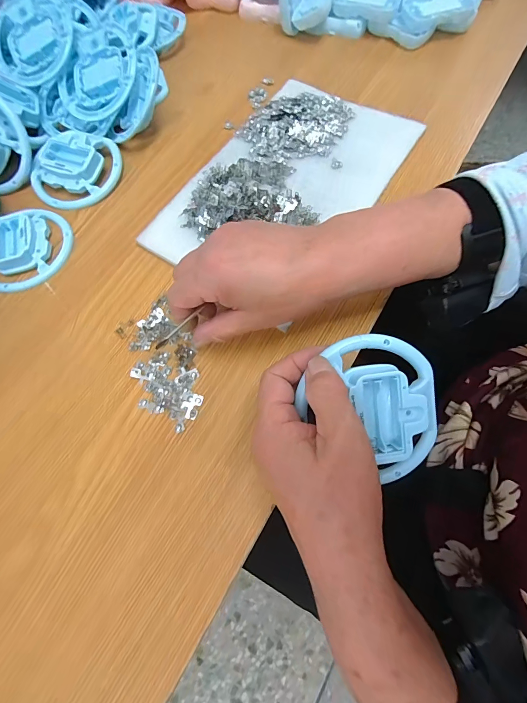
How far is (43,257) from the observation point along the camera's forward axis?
339mm

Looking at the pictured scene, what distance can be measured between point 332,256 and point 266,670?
1049mm

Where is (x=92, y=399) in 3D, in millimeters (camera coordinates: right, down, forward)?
(-148, 42, 285)

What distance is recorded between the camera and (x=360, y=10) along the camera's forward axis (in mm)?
457

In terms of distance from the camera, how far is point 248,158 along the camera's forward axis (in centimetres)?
37.6

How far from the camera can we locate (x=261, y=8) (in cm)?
49.6

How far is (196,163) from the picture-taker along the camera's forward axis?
39.9 centimetres

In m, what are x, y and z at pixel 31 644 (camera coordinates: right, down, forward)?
(-0.158, 0.199, 0.223)

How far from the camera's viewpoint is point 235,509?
248 millimetres

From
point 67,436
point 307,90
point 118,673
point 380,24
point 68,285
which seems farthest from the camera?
point 380,24

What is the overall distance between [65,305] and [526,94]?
2.14 metres

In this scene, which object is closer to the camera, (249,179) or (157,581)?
(157,581)

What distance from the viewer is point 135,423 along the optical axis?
10.82 inches

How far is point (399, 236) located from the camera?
22.0 cm

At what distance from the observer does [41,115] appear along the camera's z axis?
39.7 cm

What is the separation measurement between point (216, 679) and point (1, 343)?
3.271ft

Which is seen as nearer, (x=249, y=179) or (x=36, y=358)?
(x=36, y=358)

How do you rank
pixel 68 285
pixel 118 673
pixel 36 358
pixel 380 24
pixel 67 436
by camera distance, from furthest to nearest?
pixel 380 24 > pixel 68 285 > pixel 36 358 > pixel 67 436 > pixel 118 673

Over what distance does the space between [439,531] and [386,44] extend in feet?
2.05

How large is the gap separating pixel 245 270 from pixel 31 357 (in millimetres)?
228

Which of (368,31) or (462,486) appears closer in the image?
(462,486)

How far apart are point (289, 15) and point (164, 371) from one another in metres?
0.54

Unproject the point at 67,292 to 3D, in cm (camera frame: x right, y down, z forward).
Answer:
(-19.9, -5.9, 33.3)
